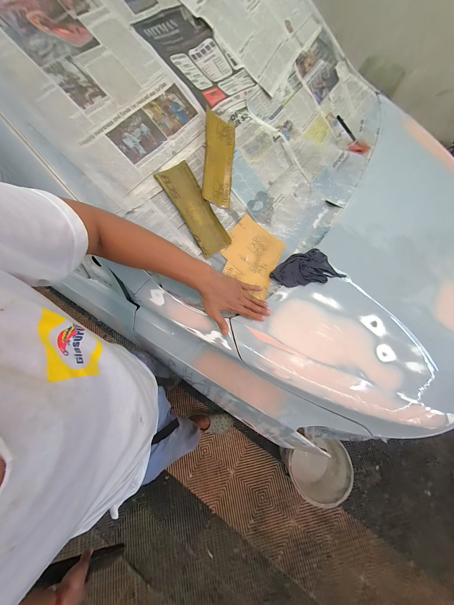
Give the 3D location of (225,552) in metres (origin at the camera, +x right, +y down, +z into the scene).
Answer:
(-0.010, 1.318, 1.068)

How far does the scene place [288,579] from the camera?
1050mm

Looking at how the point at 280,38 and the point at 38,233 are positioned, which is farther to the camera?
the point at 280,38

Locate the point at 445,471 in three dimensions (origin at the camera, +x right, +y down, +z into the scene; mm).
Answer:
(1274, 985, 1183)

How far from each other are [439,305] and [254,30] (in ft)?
3.27

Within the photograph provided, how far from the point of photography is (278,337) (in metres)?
0.55

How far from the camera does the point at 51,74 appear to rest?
408 millimetres

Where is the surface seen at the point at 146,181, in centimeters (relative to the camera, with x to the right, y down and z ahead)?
(-18.9, -28.4, 47.5)

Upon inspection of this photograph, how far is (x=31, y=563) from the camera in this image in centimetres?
18.7

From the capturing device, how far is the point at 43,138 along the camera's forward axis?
0.41 metres

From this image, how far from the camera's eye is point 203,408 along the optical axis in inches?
50.88

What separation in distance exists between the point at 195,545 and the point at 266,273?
1.49m

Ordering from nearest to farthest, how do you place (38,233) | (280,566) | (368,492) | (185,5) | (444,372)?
(38,233) < (185,5) < (444,372) < (280,566) < (368,492)

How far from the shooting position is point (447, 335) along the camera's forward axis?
635mm

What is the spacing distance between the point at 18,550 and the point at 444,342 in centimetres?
97.6

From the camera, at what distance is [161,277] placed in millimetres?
506

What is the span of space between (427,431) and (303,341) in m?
0.47

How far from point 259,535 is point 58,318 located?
61.93 inches

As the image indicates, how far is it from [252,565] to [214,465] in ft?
1.55

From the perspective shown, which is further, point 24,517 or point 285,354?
point 285,354

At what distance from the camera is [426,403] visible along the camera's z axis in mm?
591

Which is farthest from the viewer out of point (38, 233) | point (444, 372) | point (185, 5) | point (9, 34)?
point (444, 372)

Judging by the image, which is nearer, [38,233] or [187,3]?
[38,233]
